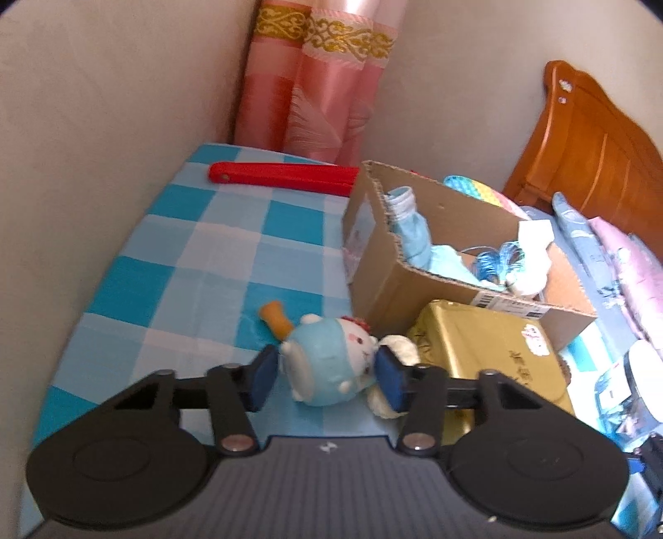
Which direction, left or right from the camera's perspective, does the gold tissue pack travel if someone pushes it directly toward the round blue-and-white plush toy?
left

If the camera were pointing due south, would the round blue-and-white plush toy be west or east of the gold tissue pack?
east

